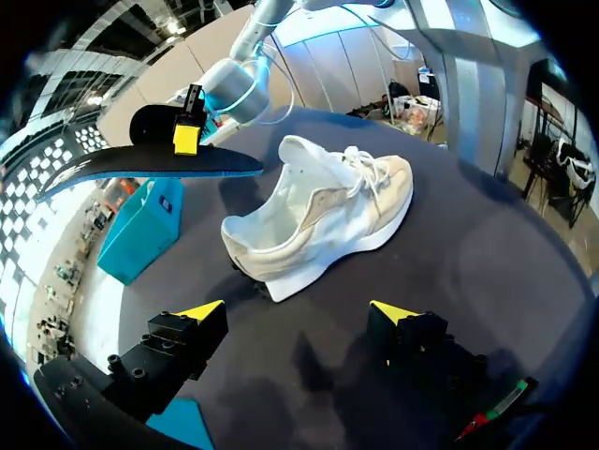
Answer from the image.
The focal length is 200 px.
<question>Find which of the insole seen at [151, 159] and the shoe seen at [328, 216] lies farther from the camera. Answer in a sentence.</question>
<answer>Depth comparison of the insole seen at [151, 159] and the shoe seen at [328, 216]: the farther is the shoe.</answer>
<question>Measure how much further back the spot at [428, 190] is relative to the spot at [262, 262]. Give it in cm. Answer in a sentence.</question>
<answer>With the spot at [262, 262] set to zero depth, the spot at [428, 190] sits at 7 centimetres.</answer>
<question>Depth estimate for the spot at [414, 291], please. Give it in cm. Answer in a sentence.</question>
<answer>From the viewpoint of this photo, the spot at [414, 291] is 20 centimetres away.</answer>
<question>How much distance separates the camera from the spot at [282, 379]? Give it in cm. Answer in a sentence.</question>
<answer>Measured from the camera, the spot at [282, 379] is 19 centimetres away.</answer>
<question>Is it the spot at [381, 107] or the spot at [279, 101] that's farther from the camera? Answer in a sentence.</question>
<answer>Of the spot at [381, 107] and the spot at [279, 101], the one farther from the camera is the spot at [381, 107].</answer>
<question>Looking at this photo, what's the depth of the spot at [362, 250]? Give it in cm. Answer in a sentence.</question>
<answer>From where the picture was taken, the spot at [362, 250] is about 26 centimetres away.</answer>
